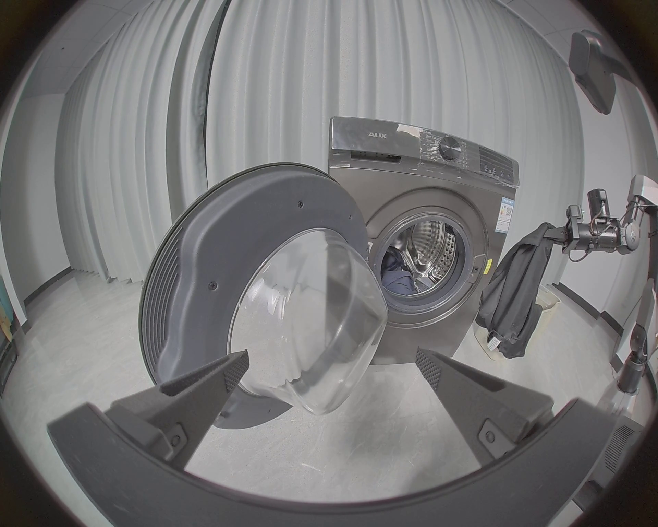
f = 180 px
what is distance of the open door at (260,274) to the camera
7.0 in

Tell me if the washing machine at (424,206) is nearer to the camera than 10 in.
No

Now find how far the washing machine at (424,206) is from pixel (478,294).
15.9 in

